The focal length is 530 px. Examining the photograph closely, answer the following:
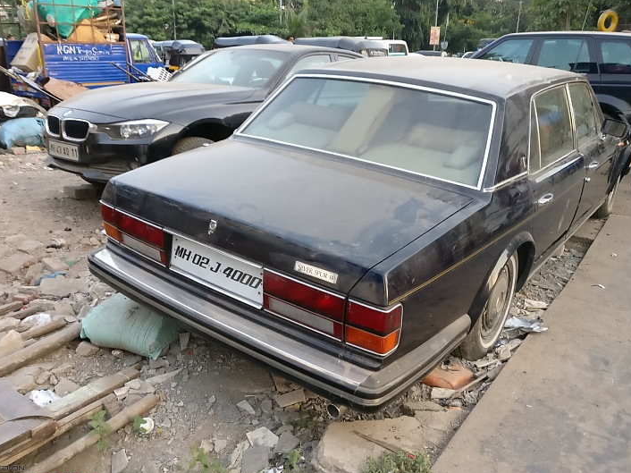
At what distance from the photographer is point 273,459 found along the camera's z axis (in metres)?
2.44

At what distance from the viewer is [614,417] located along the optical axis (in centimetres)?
278

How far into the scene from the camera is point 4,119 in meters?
8.57

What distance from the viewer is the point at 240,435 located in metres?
2.58

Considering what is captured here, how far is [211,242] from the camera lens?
2364 millimetres

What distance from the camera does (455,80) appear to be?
3.09 metres

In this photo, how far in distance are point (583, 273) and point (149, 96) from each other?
432 cm

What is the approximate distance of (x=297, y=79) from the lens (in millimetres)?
3595

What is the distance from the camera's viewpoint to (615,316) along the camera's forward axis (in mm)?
3830

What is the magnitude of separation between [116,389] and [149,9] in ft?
133

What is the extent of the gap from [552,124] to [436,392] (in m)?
1.89

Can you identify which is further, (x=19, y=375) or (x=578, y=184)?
(x=578, y=184)

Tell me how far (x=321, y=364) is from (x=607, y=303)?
2.94m

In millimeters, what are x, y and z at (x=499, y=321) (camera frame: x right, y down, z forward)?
(1158, 534, 3308)

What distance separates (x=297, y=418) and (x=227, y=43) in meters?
18.8

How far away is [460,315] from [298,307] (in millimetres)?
845

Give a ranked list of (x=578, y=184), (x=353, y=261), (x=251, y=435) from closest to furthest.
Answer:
(x=353, y=261) → (x=251, y=435) → (x=578, y=184)

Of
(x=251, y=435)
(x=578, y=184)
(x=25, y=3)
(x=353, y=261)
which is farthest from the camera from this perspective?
(x=25, y=3)

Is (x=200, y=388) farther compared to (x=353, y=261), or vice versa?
(x=200, y=388)

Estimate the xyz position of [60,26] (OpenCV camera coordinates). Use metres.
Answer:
(-5.20, -4.28, 10.81)

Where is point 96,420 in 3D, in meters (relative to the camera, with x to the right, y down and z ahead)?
(-1.00, 0.84, 2.44)

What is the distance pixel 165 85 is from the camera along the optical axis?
5.67m

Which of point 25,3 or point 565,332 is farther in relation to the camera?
point 25,3
